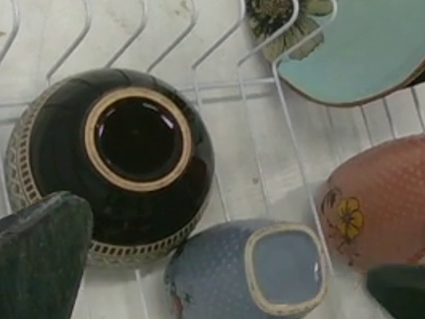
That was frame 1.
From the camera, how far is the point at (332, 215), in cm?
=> 42.5 cm
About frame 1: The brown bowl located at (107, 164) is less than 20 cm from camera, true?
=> No
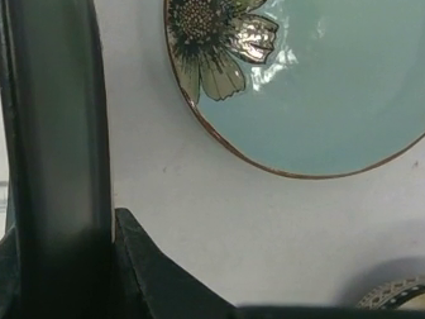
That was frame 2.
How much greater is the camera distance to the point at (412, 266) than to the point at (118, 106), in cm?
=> 7.5 cm
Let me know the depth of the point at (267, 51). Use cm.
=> 35.7 cm
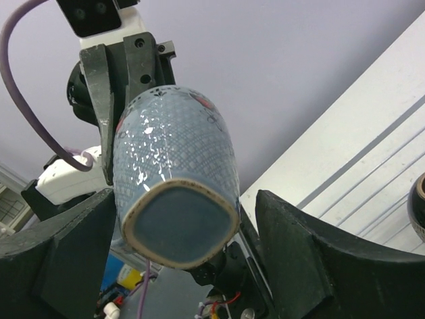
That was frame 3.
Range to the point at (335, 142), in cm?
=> 64.7 cm
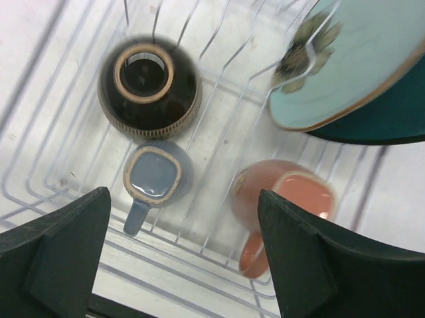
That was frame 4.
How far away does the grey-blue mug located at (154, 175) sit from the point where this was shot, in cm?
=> 22.7 cm
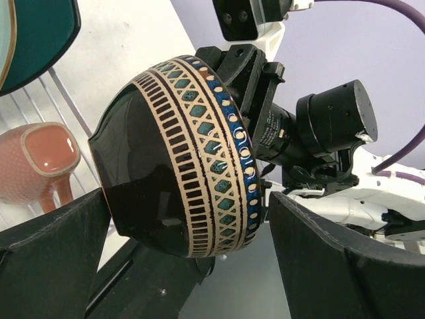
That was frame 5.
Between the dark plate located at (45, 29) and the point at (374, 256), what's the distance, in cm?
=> 30.1 cm
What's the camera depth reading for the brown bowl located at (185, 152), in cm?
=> 11.2 cm
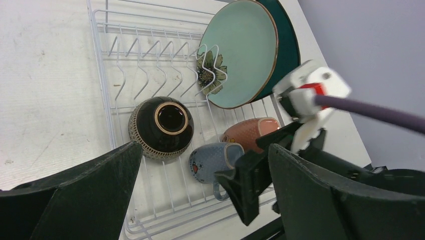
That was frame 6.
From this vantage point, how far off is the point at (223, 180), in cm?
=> 27.1 cm
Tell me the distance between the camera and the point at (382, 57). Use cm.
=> 66.7 cm
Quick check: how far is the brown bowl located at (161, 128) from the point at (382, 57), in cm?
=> 72.9 cm
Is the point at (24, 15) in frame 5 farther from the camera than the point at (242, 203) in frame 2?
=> No
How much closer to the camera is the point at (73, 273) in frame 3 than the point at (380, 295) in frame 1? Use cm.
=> 14.6 cm
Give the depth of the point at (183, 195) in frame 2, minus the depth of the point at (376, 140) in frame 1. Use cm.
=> -14.9 cm
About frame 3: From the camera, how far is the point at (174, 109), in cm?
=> 14.2 cm
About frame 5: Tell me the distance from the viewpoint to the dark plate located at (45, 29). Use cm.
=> 25.4 cm
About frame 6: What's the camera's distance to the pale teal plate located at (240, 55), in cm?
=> 40.1 cm
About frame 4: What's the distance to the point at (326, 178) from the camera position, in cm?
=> 36.0 cm
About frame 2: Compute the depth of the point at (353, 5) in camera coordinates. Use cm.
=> 37.0 cm
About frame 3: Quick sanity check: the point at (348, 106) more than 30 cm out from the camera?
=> Yes
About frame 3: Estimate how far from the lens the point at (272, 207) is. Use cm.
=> 12.4 cm
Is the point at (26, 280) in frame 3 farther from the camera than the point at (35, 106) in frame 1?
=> No
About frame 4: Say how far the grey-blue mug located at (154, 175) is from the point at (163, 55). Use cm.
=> 11.2 cm
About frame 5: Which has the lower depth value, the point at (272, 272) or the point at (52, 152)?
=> The point at (52, 152)
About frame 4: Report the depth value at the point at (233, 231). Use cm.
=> 34.6 cm
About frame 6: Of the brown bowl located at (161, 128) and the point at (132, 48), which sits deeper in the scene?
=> The point at (132, 48)
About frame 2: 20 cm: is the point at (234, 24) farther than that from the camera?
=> Yes
